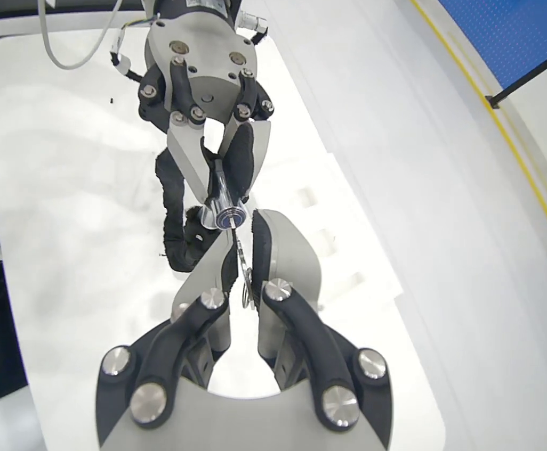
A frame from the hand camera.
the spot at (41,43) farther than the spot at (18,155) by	0.062 m
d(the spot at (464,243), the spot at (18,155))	1.938 m
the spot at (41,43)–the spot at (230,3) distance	0.490 m
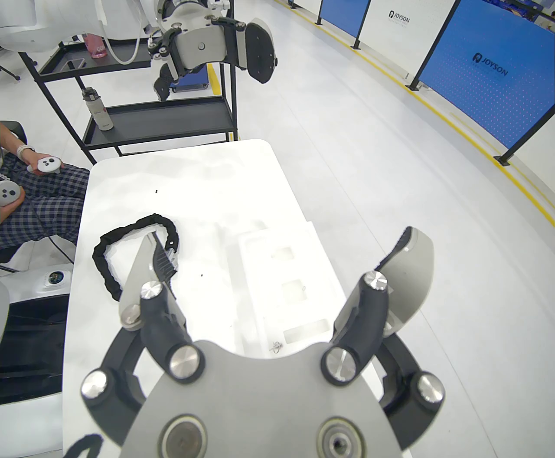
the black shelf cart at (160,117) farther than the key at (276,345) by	0.734 m
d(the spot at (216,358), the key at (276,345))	0.393 m
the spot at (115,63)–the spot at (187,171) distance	0.616 m
